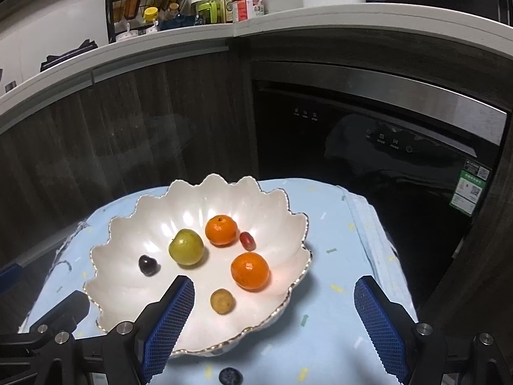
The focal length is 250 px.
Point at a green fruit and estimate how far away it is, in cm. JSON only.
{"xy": [186, 248], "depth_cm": 29.4}
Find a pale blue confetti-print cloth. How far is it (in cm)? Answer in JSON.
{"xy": [318, 372], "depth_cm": 19.9}
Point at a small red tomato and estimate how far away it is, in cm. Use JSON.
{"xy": [247, 241], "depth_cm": 33.0}
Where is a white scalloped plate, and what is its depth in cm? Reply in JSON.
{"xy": [120, 290], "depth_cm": 26.2}
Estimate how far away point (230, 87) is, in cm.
61.0
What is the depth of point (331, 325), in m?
0.241
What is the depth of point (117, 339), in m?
0.062
